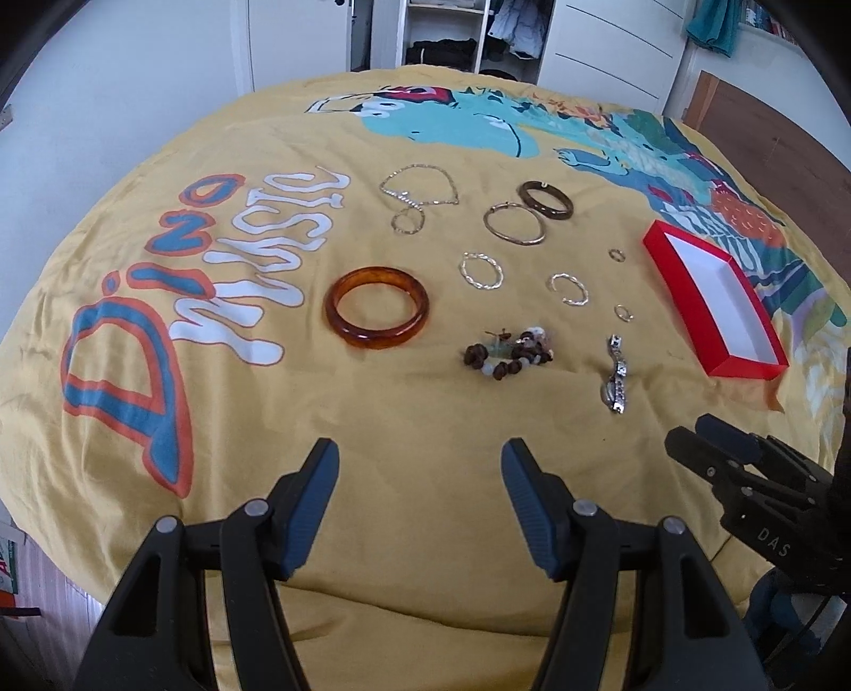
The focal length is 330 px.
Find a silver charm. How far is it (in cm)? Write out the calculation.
Position in the image: (468, 255)
Edges: (459, 269), (503, 274)
Size in the image = sqrt((503 - 459)**2 + (274 - 269)**2) = 44 px
Physical size ~ 3.9 cm
Depth = focal length * physical size / size in the image = 330 * 3.9 / 44 = 29.2 cm
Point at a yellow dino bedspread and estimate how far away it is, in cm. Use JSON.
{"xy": [175, 368], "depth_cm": 18.2}
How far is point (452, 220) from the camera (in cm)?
31.1
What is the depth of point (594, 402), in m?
0.207
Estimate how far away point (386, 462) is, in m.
0.174
